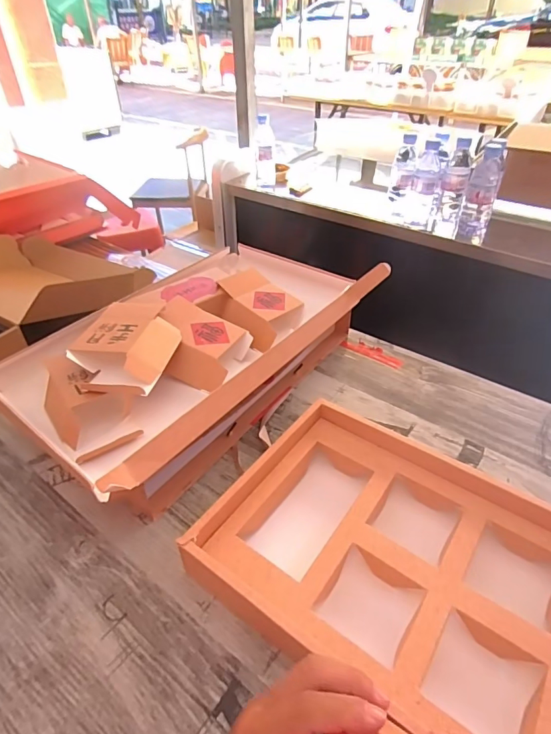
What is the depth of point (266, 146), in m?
1.162
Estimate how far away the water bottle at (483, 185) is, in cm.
94.8
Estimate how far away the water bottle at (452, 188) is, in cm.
99.5
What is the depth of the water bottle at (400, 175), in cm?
102.7
